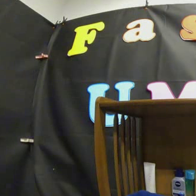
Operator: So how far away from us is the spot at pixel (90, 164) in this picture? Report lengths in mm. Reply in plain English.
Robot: The spot at pixel (90, 164) sits 1231 mm from the camera.
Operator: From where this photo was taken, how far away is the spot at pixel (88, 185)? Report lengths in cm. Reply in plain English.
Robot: The depth of the spot at pixel (88, 185) is 122.5 cm.
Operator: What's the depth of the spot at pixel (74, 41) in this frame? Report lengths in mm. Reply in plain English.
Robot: The spot at pixel (74, 41) lies at roughly 1535 mm from the camera.
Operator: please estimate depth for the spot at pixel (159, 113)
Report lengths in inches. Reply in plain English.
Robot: Relative to the camera, the spot at pixel (159, 113) sits at a depth of 24.2 in.
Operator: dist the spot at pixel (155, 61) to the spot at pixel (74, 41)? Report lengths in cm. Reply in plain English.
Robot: In the real scene, the spot at pixel (155, 61) and the spot at pixel (74, 41) are separated by 71.4 cm, point to point.
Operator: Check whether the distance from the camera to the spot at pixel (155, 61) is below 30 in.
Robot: No
